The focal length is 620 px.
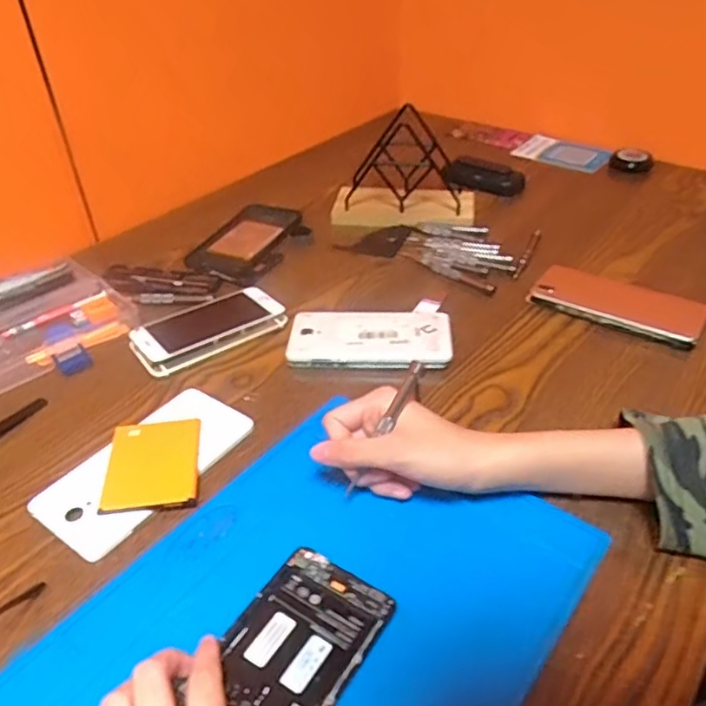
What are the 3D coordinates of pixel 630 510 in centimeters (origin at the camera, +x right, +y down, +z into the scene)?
(18.4, 10.5, 40.9)

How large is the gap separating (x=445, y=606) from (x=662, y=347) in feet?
1.082

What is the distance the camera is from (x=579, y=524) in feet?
1.323

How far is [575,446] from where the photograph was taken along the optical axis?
398mm

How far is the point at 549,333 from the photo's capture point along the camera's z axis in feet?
1.878

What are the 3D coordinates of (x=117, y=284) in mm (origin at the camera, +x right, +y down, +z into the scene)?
(-241, -70, 641)

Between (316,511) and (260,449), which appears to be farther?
(260,449)

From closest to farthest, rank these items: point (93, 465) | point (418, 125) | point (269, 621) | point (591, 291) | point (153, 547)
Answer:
point (269, 621) → point (153, 547) → point (93, 465) → point (591, 291) → point (418, 125)

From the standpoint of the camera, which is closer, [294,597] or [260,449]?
[294,597]

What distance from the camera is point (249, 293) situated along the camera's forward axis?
0.627 metres

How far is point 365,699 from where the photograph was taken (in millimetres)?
317

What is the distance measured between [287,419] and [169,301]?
212 mm

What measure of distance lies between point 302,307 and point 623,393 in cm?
30.4

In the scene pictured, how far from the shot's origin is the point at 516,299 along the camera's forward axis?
0.615 metres

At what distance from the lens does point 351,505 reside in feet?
1.372

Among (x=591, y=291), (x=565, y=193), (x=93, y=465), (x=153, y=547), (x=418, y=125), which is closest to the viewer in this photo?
(x=153, y=547)

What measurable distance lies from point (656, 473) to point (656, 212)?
503 mm

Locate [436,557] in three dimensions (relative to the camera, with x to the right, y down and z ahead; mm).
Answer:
(52, 128, 386)

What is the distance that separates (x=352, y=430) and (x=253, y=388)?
0.441 ft

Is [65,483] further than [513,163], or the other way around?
[513,163]

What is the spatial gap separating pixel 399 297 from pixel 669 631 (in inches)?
15.15

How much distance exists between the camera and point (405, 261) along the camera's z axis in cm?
67.0

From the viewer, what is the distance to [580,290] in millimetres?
600
